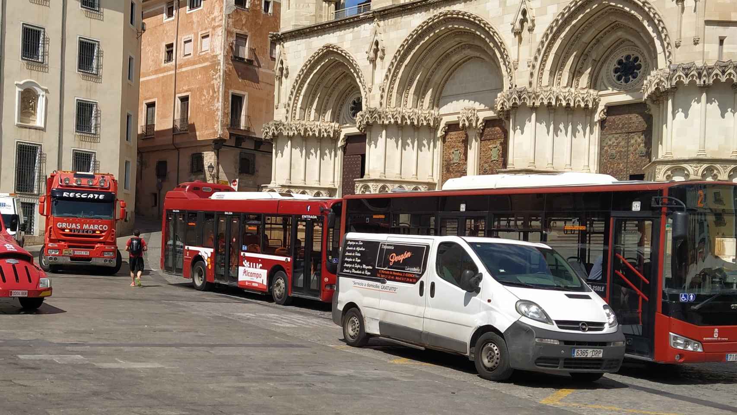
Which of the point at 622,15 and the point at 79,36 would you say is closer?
the point at 622,15

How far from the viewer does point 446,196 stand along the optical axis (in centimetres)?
1516

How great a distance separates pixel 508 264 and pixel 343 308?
3.41 m

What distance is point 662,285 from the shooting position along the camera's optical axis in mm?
11203

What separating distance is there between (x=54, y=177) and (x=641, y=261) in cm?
1922

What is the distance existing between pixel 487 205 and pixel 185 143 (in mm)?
34453

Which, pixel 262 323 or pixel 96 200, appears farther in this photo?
pixel 96 200

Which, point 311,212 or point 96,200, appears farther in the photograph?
point 96,200

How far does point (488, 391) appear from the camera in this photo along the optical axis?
957 cm

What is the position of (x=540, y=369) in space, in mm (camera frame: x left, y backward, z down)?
(-2027, -9797, 1910)

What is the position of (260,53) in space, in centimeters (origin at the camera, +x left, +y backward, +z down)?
(601, -4625, -856)

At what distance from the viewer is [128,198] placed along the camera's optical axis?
41438 millimetres

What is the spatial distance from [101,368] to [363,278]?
4.56m

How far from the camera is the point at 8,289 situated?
1377 centimetres

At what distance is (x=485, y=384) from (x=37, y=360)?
526 centimetres

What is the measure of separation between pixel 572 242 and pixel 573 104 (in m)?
14.2

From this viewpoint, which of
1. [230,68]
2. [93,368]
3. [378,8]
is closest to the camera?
[93,368]

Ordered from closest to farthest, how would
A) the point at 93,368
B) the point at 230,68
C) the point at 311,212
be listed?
the point at 93,368, the point at 311,212, the point at 230,68

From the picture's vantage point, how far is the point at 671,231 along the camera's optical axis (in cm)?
1125

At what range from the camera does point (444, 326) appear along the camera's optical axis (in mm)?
11094

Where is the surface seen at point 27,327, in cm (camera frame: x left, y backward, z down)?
(515, -1255, 182)

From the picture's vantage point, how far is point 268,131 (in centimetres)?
3656

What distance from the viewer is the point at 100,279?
2441 centimetres
